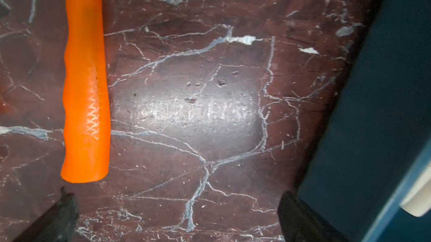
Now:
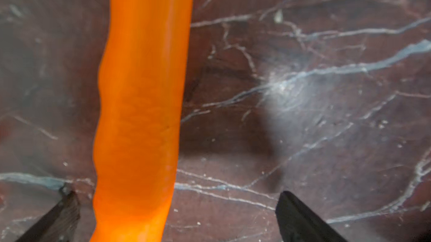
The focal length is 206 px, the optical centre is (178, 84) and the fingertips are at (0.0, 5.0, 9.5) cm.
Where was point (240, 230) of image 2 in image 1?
[167, 172]
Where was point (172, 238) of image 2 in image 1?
[121, 182]
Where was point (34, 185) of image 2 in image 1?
[28, 135]
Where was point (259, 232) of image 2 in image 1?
[181, 174]
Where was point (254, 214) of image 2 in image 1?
[172, 155]
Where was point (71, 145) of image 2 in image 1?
[52, 104]
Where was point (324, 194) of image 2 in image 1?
[213, 137]
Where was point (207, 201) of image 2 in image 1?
[138, 145]
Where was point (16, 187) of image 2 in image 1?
[17, 138]
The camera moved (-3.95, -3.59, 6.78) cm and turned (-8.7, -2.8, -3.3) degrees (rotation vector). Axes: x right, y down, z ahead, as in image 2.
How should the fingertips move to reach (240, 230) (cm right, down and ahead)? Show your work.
In image 1: (167, 172)
Lens distortion: small
Without the rotation = (167, 172) rotated by (8.7, 2.8, 3.3) degrees = (173, 136)
Parallax in y = 136 - 230 = -94 px
Pixels from centre = 136 - 84 = 52 px
Depth = (focal length * move down - pixels from centre * move ahead) / parallax = (206 * (-3.59) - 52 * 6.78) / (-94) = (-739.54 - 352.56) / (-94) = -1092.1 / (-94) = 11.6 cm
Right of the camera ~ 3.5 cm
Down from the camera ~ 7.7 cm
Offset = (right, down, depth) - fingertips = (3.5, 7.7, 11.6) - (0.0, 5.0, 9.5) = (3.5, 2.7, 2.1) cm
Would closing now pinch that exact spot? no
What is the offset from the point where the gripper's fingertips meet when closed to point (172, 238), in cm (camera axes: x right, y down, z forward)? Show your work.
In image 1: (121, 182)
Lens distortion: small
Without the rotation = (121, 182) rotated by (8.7, 2.8, 3.3) degrees = (130, 142)
Parallax in y = 142 - 238 = -96 px
Pixels from centre = 142 - 84 = 58 px
Depth = (focal length * move down - pixels from centre * move ahead) / parallax = (206 * (-3.59) - 58 * 6.78) / (-96) = (-739.54 - 393.24) / (-96) = -1132.78 / (-96) = 11.8 cm
Right of the camera ~ -0.4 cm
Down from the camera ~ 8.3 cm
Offset = (right, down, depth) - fingertips = (-0.4, 8.3, 11.8) - (0.0, 5.0, 9.5) = (-0.4, 3.3, 2.3) cm
Would closing now pinch that exact spot? no
